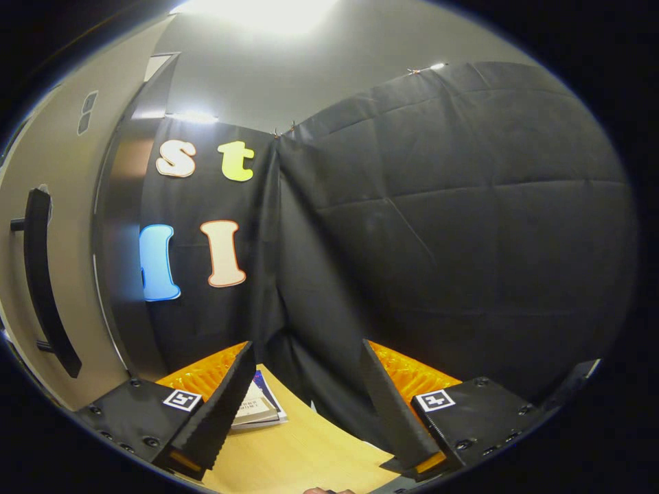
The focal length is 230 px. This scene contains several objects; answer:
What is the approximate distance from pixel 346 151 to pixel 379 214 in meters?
0.326

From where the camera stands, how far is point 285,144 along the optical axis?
3.561ft

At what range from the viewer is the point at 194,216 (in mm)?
795

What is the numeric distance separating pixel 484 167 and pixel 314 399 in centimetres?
129.2

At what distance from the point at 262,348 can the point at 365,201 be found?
2.918ft

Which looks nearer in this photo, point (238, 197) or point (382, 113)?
point (382, 113)

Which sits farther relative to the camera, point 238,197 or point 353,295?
point 238,197

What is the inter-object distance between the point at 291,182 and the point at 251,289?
614 mm

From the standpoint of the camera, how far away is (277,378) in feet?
3.143

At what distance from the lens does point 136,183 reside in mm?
349

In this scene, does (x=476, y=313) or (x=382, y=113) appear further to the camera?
(x=382, y=113)

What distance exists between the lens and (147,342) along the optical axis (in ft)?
1.167

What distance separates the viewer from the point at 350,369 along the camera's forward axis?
75.0 centimetres

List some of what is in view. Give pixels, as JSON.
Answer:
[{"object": "wooden tabletop", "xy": [294, 456]}]

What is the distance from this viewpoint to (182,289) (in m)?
0.709

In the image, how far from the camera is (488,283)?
447 millimetres

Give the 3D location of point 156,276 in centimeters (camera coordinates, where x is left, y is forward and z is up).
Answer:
(61.0, 59.2, -11.5)

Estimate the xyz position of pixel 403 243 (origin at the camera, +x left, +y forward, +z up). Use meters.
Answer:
(-0.221, 0.624, 0.013)
